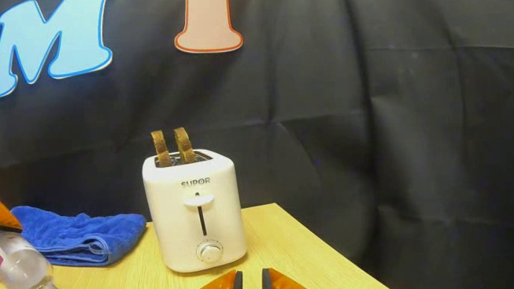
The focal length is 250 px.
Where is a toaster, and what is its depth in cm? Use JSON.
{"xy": [194, 200], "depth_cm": 30.1}
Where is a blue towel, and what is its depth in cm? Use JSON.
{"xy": [81, 242], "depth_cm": 34.0}
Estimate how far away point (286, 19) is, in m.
0.543
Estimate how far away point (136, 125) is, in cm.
48.6
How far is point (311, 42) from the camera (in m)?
0.534
